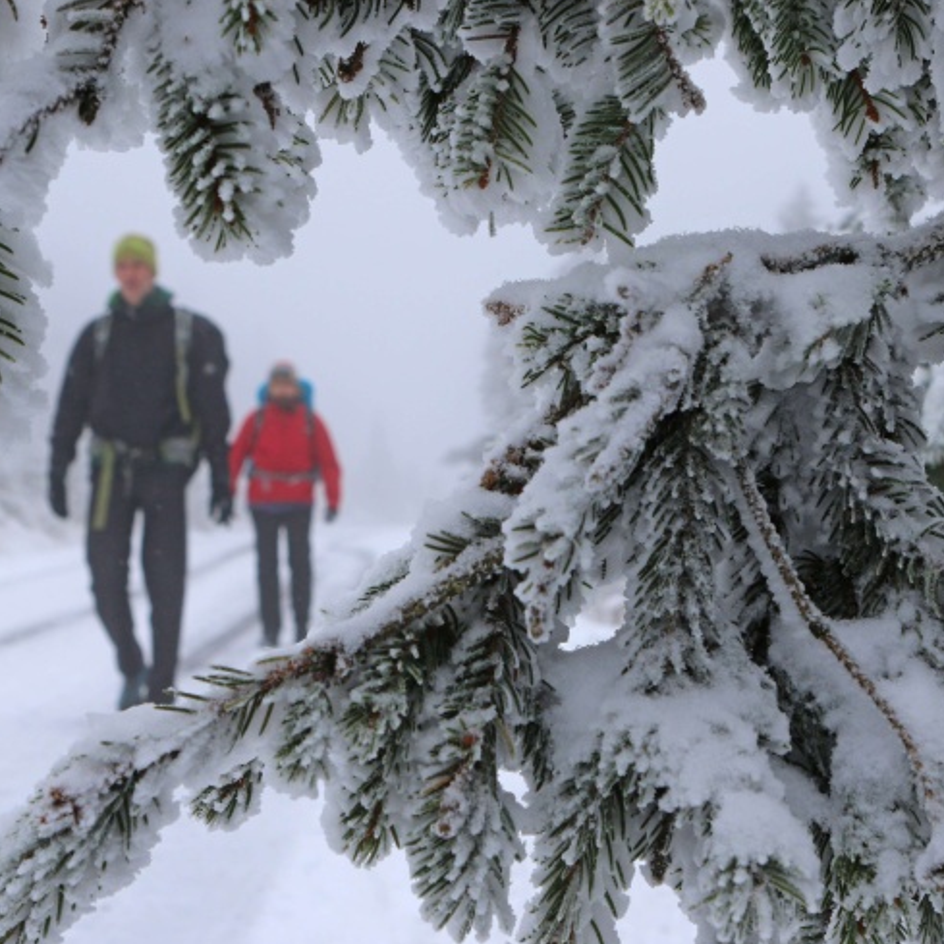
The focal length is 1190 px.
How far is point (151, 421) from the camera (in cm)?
473.2
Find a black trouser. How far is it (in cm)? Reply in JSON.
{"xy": [157, 562], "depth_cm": 468.8}
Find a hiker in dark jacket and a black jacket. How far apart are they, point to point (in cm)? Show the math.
Hiker in dark jacket: pixel (141, 454), depth ≈ 471.6 cm
Black jacket: pixel (143, 383), depth ≈ 472.4 cm
Difference in the image plane ≈ 28.4 cm
Depth difference = 472.4 − 471.6 = 0.8 cm
Total distance = √(difference in the image plane² + depth difference²) = √(28.4² + 0.8²) = 28.4 cm
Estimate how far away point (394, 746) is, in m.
1.52
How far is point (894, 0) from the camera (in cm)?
179.7
